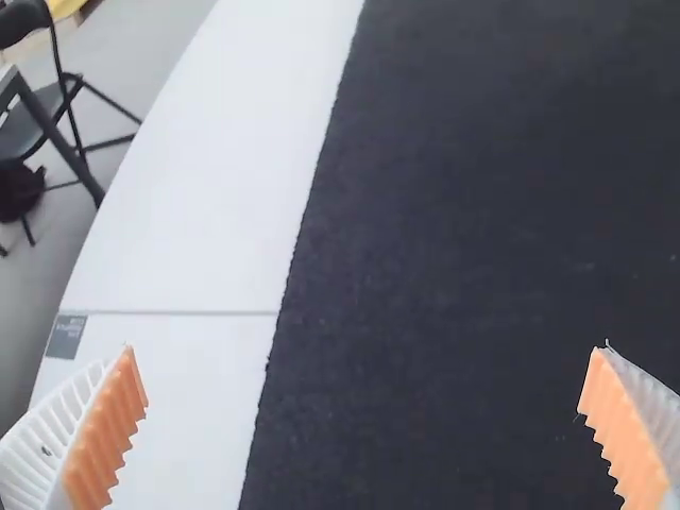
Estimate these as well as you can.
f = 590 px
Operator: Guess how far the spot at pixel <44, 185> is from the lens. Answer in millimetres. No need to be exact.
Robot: 2231
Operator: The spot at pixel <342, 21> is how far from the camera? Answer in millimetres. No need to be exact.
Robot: 674
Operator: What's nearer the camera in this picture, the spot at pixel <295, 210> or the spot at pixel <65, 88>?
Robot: spot at pixel <295, 210>
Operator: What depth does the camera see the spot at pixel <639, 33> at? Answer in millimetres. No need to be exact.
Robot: 528
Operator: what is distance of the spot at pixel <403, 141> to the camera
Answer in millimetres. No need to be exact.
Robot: 503
